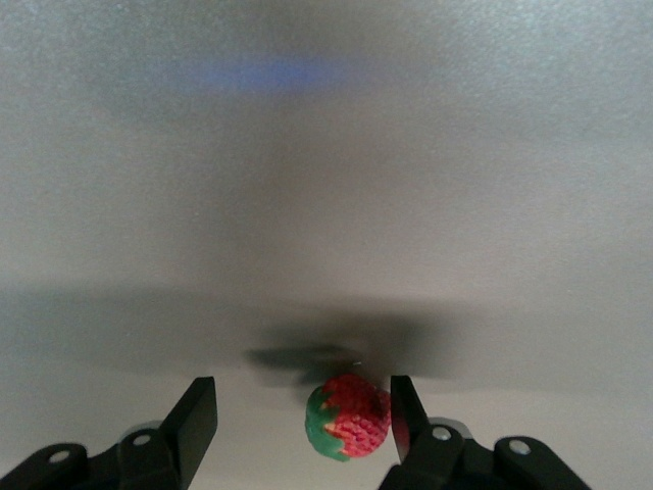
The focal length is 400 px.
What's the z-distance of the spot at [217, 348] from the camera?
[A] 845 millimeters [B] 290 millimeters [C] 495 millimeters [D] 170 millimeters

[D]

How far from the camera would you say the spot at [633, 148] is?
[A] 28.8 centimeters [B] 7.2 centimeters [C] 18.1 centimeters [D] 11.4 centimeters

[D]

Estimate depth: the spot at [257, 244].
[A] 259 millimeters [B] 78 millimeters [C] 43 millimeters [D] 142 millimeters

[D]

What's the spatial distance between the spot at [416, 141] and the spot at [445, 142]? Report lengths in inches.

0.3 inches

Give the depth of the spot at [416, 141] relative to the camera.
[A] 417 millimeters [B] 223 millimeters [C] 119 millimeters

[C]

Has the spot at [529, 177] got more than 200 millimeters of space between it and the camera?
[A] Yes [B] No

[B]

